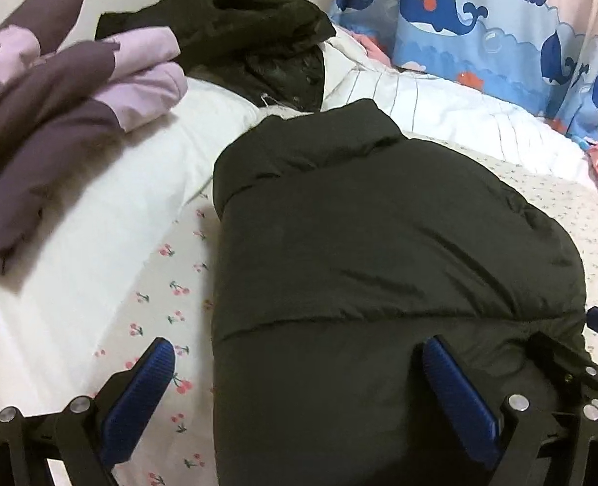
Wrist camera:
### What is the depth value of the spot at pixel (x=140, y=403)? Spell it out.
seventy-six millimetres

### The spot at pixel (x=262, y=325) is how far from the camera? Spell it out.
one hundred thirty-one millimetres

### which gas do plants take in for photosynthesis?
carbon dioxide

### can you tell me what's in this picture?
a dark, puffy folded garment lies on a cherry-print sheet between two blue-padded gripper fingers, with more clothes and a blue whale-patterned fabric behind it.

### What's the depth to the black puffer jacket @ (x=375, y=242)? Spell it out.
one hundred forty-six millimetres

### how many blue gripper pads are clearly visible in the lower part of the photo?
two

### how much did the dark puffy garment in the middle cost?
i can't tell its price from a photo.

